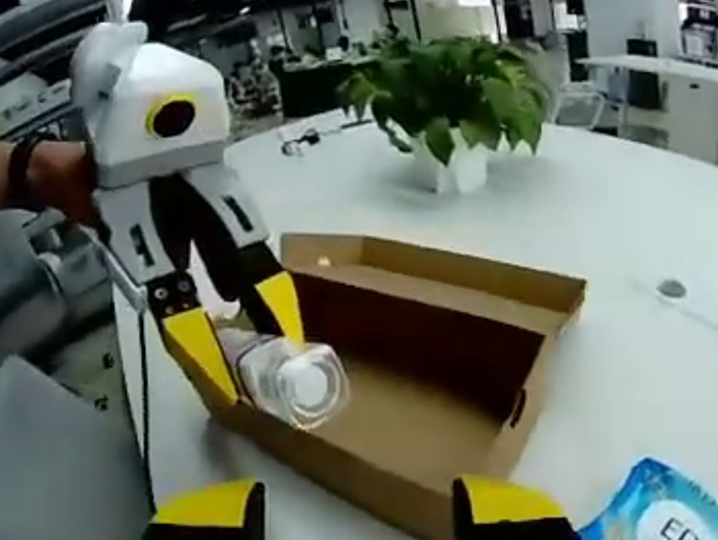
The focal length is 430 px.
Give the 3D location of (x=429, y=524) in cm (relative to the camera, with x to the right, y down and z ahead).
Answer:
(4.5, 16.1, 23.8)

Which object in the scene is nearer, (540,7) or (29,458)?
(29,458)

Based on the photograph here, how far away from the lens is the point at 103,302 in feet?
7.17

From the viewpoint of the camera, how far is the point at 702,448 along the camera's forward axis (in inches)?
9.97

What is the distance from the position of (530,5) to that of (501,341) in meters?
6.26

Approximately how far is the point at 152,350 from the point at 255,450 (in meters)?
0.26

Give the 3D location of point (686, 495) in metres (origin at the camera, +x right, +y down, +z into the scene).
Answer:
(0.221, 0.147, 0.198)

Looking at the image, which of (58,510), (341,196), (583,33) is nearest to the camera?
(58,510)

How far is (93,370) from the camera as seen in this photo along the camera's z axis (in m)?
1.83

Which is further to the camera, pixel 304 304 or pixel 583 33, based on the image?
pixel 583 33

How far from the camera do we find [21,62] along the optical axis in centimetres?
247.7

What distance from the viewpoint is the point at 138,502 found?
32.6 centimetres

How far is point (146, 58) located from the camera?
176 millimetres

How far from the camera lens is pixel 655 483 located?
215 millimetres

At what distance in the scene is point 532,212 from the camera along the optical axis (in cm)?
66.1

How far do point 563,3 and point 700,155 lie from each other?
141.04 inches

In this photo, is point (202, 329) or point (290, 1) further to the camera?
point (290, 1)

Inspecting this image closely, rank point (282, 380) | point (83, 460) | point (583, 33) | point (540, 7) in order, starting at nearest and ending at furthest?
point (282, 380) → point (83, 460) → point (583, 33) → point (540, 7)

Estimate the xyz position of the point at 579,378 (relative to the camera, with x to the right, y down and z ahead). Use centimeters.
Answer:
(20.7, 10.0, 36.0)

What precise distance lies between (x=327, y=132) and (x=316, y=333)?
1.11 m

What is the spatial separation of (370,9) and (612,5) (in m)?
3.38

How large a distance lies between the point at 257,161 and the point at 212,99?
3.857 ft

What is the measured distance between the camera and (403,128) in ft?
2.32
